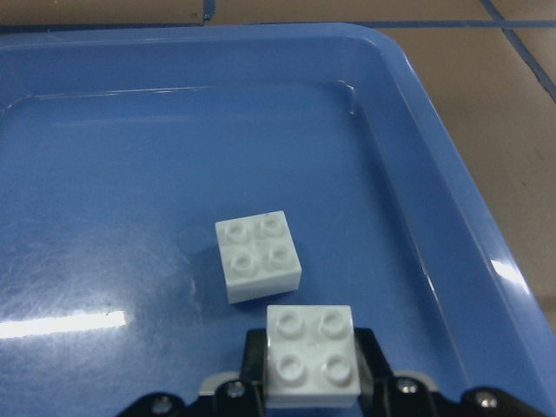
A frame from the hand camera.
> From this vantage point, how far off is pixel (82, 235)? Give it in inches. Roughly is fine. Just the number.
8
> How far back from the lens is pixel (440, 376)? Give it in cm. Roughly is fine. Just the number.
17
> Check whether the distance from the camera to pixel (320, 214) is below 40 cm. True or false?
True.
